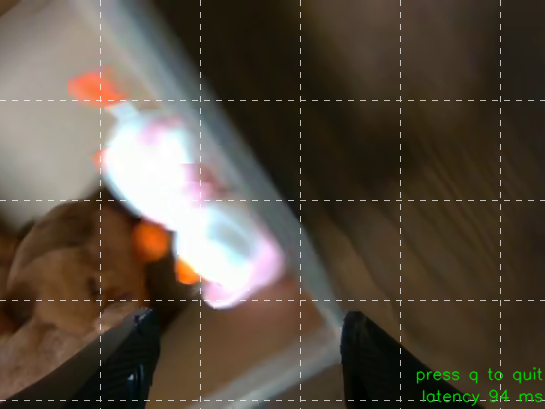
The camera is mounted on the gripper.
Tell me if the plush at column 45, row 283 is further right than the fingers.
No
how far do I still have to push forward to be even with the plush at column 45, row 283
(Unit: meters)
0.055
